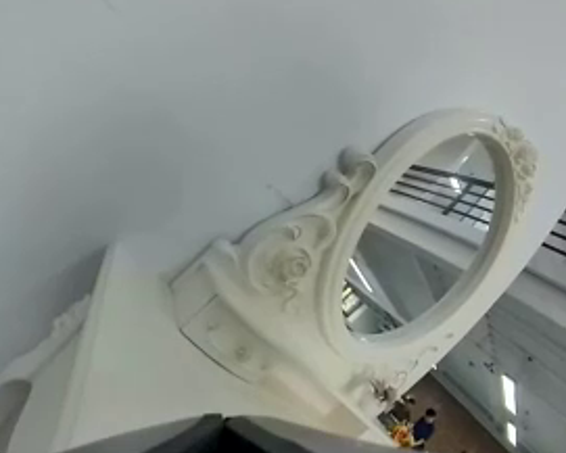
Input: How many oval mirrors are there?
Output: There is one oval mirror.
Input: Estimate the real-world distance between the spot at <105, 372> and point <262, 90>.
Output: 46.0 centimeters.
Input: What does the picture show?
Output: A tilted view of ornate cream furniture with carved flowers and an oval mirror against a pale wall, with a larger indoor space and a person in the background.
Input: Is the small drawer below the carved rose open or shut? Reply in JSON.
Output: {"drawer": "shut"}
